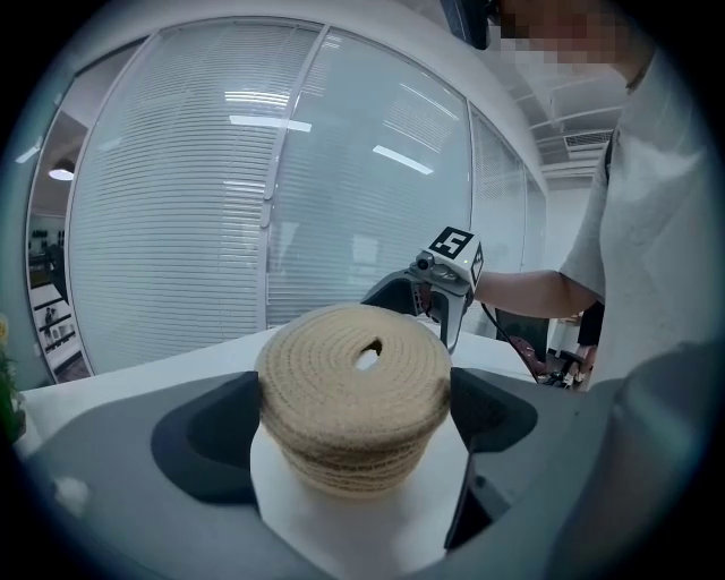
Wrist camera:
Prompt: Depth-wise, how much farther is the surface at (356, 250) than the surface at (299, 219), in cm?
Response: 11.4

Prompt: Depth-wise, how much farther is the surface at (307, 232) than the surface at (275, 374), in cm?
Response: 50.5

Prompt: Depth-wise, how much farther is the surface at (511, 224) than the surface at (235, 173), in cm?
Response: 76.7

Prompt: what is distance of the surface at (487, 252) to the camera
I need it in cm.
Response: 109.0

